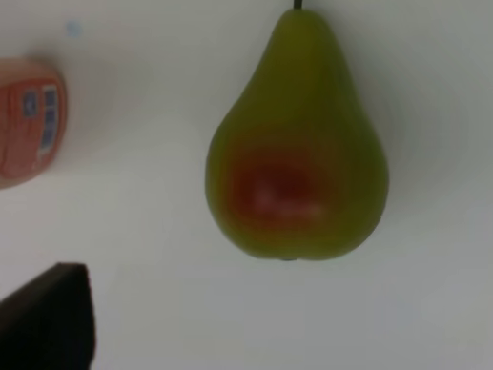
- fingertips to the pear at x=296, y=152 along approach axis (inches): 3.3
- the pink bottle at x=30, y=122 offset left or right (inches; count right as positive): -4.6
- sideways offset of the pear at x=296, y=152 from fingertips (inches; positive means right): -0.3
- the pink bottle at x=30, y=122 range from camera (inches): 9.4
